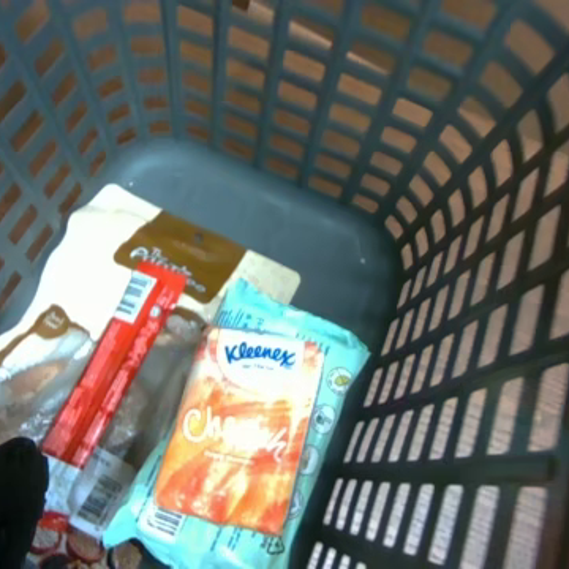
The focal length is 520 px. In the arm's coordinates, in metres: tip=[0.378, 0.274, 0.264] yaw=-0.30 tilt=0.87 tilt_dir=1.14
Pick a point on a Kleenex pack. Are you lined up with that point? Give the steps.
Kleenex pack: pixel (253, 435)
Where the gripper would land, going straight down: (260, 485)
Gap right in the picture ≈ -0.003 m
Gap up in the picture ≈ 0.018 m
Picture right, in the arm's axes = (cos(yaw), sin(yaw)) = (cos(-0.30), sin(-0.30)) = (0.955, -0.296)
Picture up, in the arm's axes = (-sin(yaw), cos(yaw)) = (0.296, 0.955)
Move = gap right × picture right + gap up × picture up = -0.003 × (0.955, -0.296) + 0.018 × (0.296, 0.955) = (0.002, 0.018) m
New position = tip + move = (0.378, 0.274) + (0.002, 0.018) = (0.380, 0.292) m
Length of the move = √(0.002² + 0.018²) = 0.018 m
Lined up (within 0.02 m)? 0.018 < 0.02, so yes
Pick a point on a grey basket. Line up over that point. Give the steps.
Grey basket: pixel (497, 364)
Where the gripper would land, going straight down: (260, 485)
Gap right in the picture ≈ 0.083 m
Gap up in the picture ≈ 0.041 m
Picture right, in the arm's axes = (cos(yaw), sin(yaw)) = (cos(-0.30), sin(-0.30)) = (0.955, -0.296)
Picture up, in the arm's axes = (-sin(yaw), cos(yaw)) = (0.296, 0.955)
Move = gap right × picture right + gap up × picture up = 0.083 × (0.955, -0.296) + 0.041 × (0.296, 0.955) = (0.091, 0.015) m
New position = tip + move = (0.378, 0.274) + (0.091, 0.015) = (0.469, 0.289) m
Length of the move = √(0.091² + 0.015²) = 0.092 m
Lined up before moving (within 0.02 m)? 0.092 ≥ 0.02, so no
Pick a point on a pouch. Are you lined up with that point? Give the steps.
Pouch: pixel (174, 252)
Where the gripper would land, going straight down: (260, 485)
Gap right in the picture ≈ -0.058 m
Gap up in the picture ≈ 0.150 m
Picture right, in the arm's axes = (cos(yaw), sin(yaw)) = (cos(-0.30), sin(-0.30)) = (0.955, -0.296)
Picture up, in the arm's axes = (-sin(yaw), cos(yaw)) = (0.296, 0.955)
Move = gap right × picture right + gap up × picture up = -0.058 × (0.955, -0.296) + 0.150 × (0.296, 0.955) = (-0.011, 0.160) m
New position = tip + move = (0.378, 0.274) + (-0.011, 0.160) = (0.367, 0.434) m
Length of the move = √((-0.011)² + 0.160²) = 0.160 m
Lined up (within 0.02 m)? 0.160 ≥ 0.02, so no
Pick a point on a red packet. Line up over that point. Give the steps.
Red packet: pixel (116, 372)
Where the gripper would land, going straight down: (260, 485)
Gap right in the picture ≈ -0.079 m
Gap up in the picture ≈ 0.061 m
Picture right, in the arm's axes = (cos(yaw), sin(yaw)) = (cos(-0.30), sin(-0.30)) = (0.955, -0.296)
Picture up, in the arm's axes = (-sin(yaw), cos(yaw)) = (0.296, 0.955)
Move = gap right × picture right + gap up × picture up = -0.079 × (0.955, -0.296) + 0.061 × (0.296, 0.955) = (-0.057, 0.082) m
New position = tip + move = (0.378, 0.274) + (-0.057, 0.082) = (0.321, 0.356) m
Length of the move = √((-0.057)² + 0.082²) = 0.100 m
Lined up before moving (within 0.02 m)? 0.100 ≥ 0.02, so no
